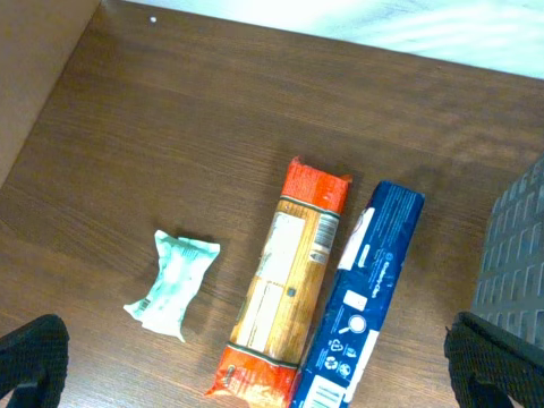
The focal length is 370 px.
in this photo, which way does the small mint pouch have to slide to end up at the orange pasta packet: right or left?
Answer: right
If I jog the gripper right, will it be heading toward the blue box located at <367, 296>? Return a boolean.
Answer: true
